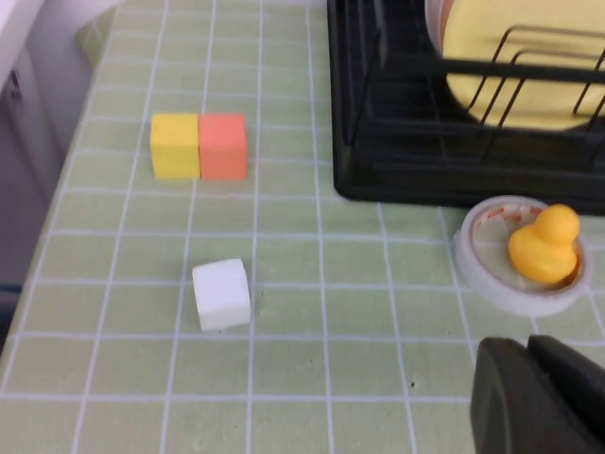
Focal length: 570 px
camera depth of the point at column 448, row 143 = 46.9 cm
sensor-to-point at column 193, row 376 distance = 35.7 cm
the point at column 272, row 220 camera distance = 44.0 cm
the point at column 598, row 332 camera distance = 40.0 cm
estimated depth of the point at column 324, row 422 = 34.6 cm
